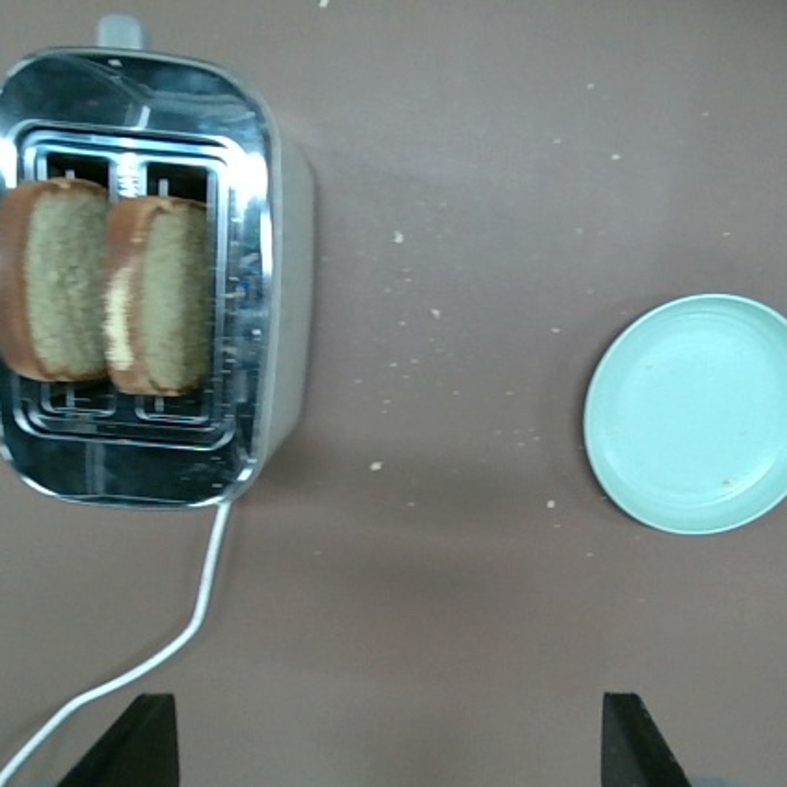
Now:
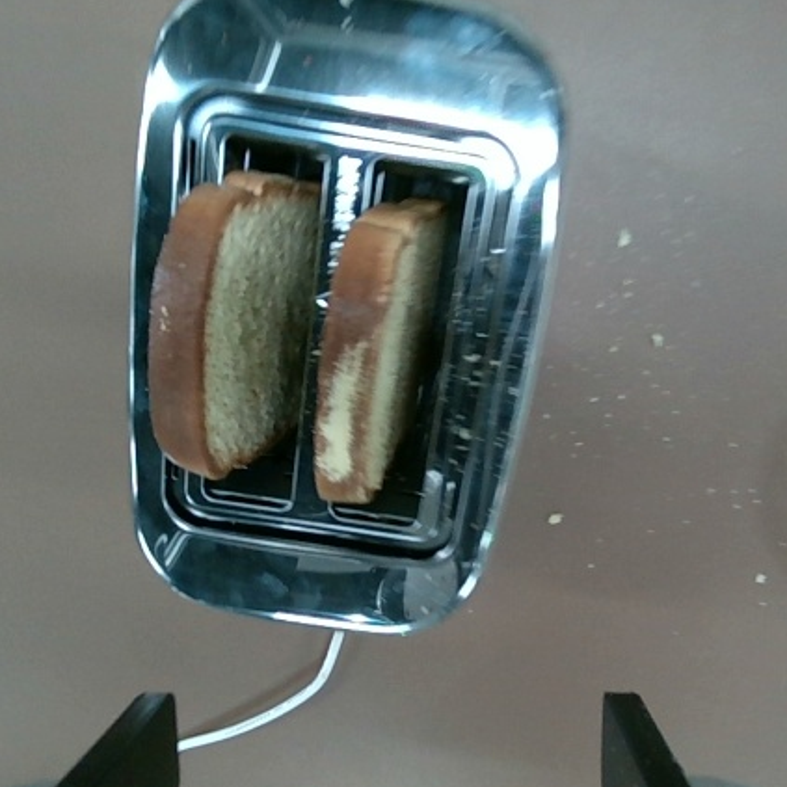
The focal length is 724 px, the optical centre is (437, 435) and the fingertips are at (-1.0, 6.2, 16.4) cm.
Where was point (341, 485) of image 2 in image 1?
[128, 373]
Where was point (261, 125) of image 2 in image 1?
[67, 146]
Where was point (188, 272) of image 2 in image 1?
[9, 230]
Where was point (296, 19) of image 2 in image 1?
[84, 76]
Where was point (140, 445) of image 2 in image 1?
out of view
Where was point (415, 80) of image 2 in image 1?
[164, 110]
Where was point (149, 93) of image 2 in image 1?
out of view
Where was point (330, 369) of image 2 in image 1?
[106, 287]
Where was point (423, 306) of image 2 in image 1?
[188, 261]
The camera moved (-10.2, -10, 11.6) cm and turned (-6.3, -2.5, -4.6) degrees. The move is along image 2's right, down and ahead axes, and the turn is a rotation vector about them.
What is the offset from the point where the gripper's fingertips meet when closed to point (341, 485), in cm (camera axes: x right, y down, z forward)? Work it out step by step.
Same point in image 1: (128, 373)
Lens distortion: small
Corrected for the turn = (128, 373) rotated by (6.3, 2.5, 4.6) degrees = (169, 270)
Disparity in y = 270 - 485 = -215 px
Pixels from centre = 270 - 435 = -165 px
Depth = (focal length × move down - pixels from centre × move ahead) / disparity = (724 × (-10) - (-165) × 11.6) / (-215) = (-7240 - (-1914)) / (-215) = -5326 / (-215) = 24.8 cm
Right of the camera = (x - centre x) × depth / focal length = (341 - 437) × 24.8 / 724 = -3.3 cm
Down from the camera = (y - centre y) × depth / focal length = (485 - 435) × 24.8 / 724 = 1.7 cm
Offset = (right, down, depth) - fingertips = (-3.3, 1.7, 24.8) - (-1.0, 6.2, 16.4) = (-2.3, -4.5, 8.4) cm
If I closed now, would that point be between the fingertips? no
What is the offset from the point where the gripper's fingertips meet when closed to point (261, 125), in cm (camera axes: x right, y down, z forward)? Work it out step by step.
Same point in image 1: (67, 146)
Lens distortion: small
Corrected for the turn = (67, 146) rotated by (6.3, 2.5, 4.6) degrees = (116, 27)
Disparity in x = 116 - 261 = -145 px
Pixels from centre = 116 - 437 = -321 px
Depth = (focal length × move right - pixels from centre × move ahead) / disparity = (724 × (-10.2) - (-321) × 11.6) / (-145) = (-7384.8 - (-3723.6)) / (-145) = -3661.2 / (-145) = 25.2 cm
Right of the camera = (x - centre x) × depth / focal length = (261 - 437) × 25.2 / 724 = -6.1 cm
Down from the camera = (y - centre y) × depth / focal length = (125 - 435) × 25.2 / 724 = -10.8 cm
Offset = (right, down, depth) - fingertips = (-6.1, -10.8, 25.2) - (-1.0, 6.2, 16.4) = (-5.1, -17.0, 8.8) cm
If I closed now, would that point be between the fingertips? no
